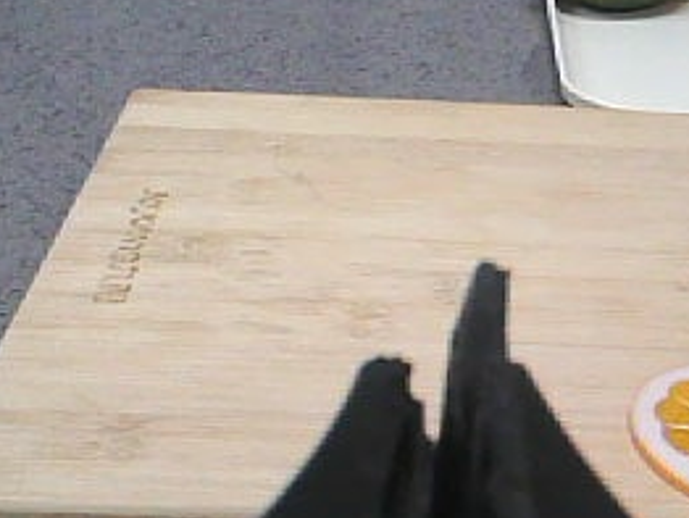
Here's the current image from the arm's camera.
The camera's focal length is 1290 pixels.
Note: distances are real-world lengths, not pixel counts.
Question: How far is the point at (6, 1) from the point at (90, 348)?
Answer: 33.3 centimetres.

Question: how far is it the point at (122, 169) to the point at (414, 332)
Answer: 14.3 centimetres.

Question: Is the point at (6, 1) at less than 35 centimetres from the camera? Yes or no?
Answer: No.

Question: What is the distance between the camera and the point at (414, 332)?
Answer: 39.1 centimetres.

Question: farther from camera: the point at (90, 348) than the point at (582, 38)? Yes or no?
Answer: No.

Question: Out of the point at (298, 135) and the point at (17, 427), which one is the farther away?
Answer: The point at (298, 135).

